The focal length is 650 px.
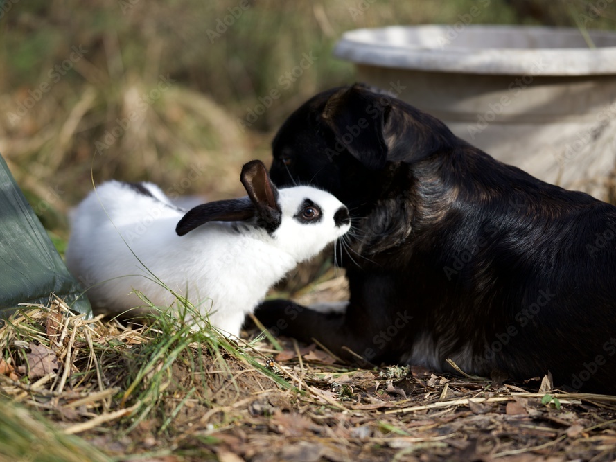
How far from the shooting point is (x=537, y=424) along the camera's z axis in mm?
2542

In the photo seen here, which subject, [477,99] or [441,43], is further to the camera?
[441,43]

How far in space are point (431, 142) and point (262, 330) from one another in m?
1.38

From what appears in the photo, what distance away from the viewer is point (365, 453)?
7.52ft

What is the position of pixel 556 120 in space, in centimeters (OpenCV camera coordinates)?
(170, -76, 447)

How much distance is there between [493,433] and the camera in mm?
2428

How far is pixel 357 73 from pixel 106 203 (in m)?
2.35

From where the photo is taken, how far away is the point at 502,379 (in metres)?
2.97

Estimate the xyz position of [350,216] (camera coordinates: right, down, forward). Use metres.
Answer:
(0.22, -0.07, 3.30)

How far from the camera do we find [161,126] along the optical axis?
6.94m

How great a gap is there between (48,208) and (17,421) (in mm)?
3315

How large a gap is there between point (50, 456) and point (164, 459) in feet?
1.16

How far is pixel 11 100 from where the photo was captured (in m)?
7.31

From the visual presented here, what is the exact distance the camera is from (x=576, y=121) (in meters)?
4.49

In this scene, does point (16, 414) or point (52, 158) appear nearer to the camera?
point (16, 414)

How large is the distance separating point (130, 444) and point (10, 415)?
15.4 inches

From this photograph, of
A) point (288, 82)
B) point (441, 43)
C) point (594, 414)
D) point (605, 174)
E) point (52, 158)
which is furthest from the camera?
point (288, 82)

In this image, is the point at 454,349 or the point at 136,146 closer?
the point at 454,349

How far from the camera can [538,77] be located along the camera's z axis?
4.31 metres

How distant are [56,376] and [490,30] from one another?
14.7ft

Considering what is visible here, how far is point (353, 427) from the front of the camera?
2463 millimetres

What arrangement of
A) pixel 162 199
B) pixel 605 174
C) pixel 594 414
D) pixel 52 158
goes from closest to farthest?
pixel 594 414, pixel 162 199, pixel 605 174, pixel 52 158

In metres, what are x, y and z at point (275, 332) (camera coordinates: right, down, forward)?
(-0.18, 0.57, 3.66)
